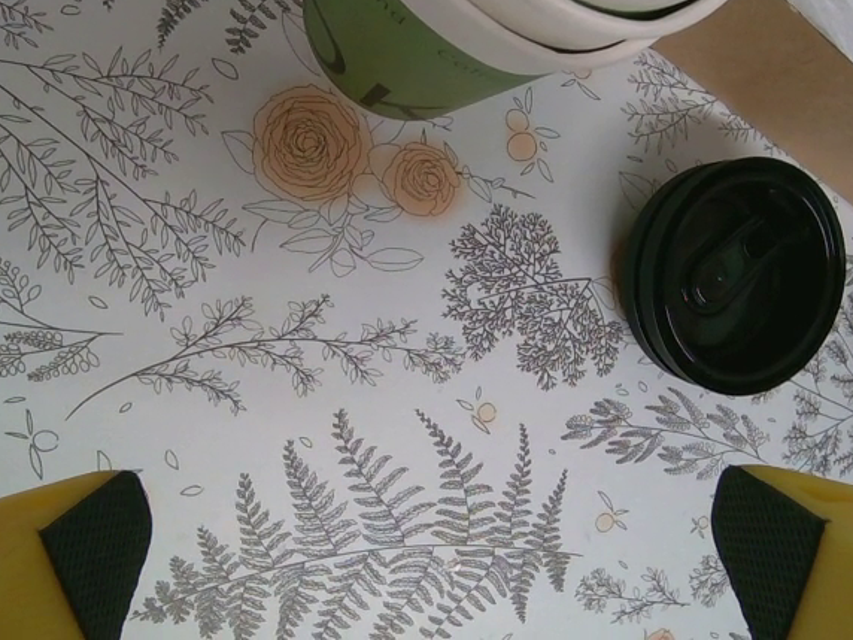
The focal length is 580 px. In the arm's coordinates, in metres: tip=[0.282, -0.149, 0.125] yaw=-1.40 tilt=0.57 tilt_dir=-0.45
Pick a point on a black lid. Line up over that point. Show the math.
Black lid: at (732, 275)
Spot straight below the gripper: (312, 386)
Offset right in the image ~ 0.166 m
Offset up in the image ~ 0.035 m
Image right, in the arm's axes = (cos(yaw), sin(yaw)) = (cos(-1.40), sin(-1.40)) = (0.170, -0.985)
Image up, in the arm's axes = (-sin(yaw), cos(yaw)) = (0.985, 0.170)
Move = offset right * image right + offset up * image up = 0.166 * (0.170, -0.985) + 0.035 * (0.985, 0.170) = (0.063, -0.158) m
Target = tip + move = (0.282, -0.149) + (0.063, -0.158) = (0.345, -0.307) m
Distance to move = sqrt(0.063**2 + (-0.158)**2) = 0.170 m
Lined up before moving (within 0.02 m)? 0.170 >= 0.02, so no
